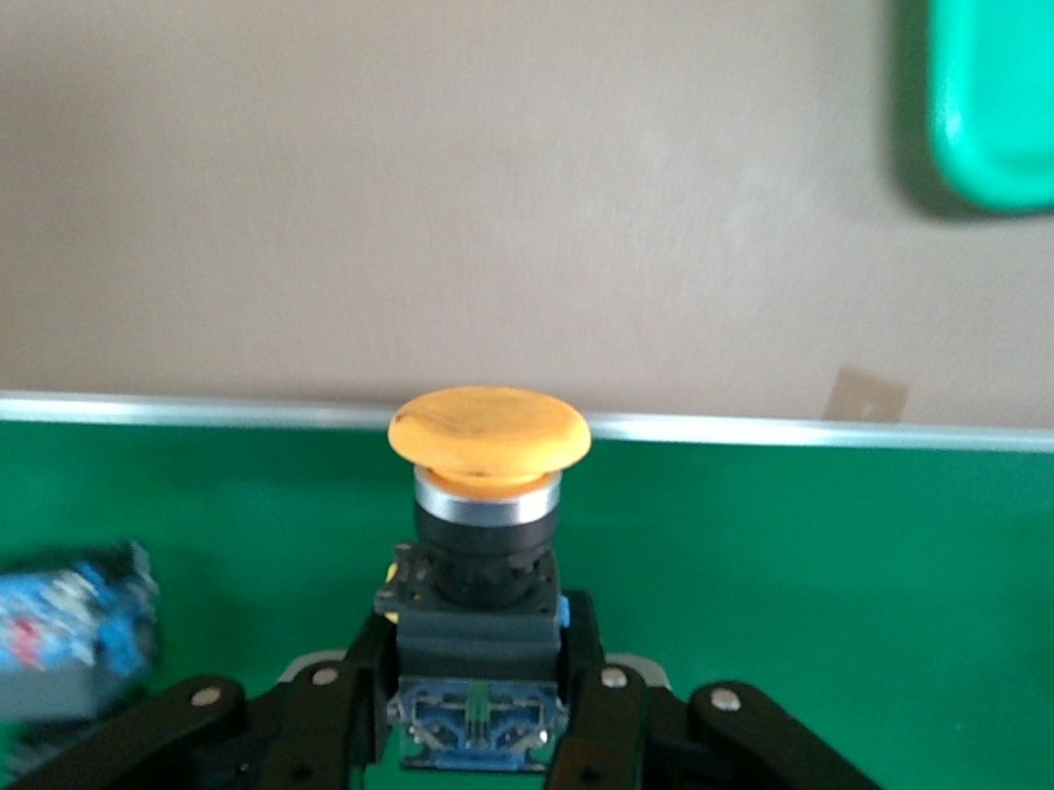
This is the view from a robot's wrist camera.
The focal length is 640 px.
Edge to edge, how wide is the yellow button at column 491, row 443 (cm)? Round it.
I'd say 4 cm.

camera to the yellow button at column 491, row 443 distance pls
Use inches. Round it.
Its depth is about 4 in.

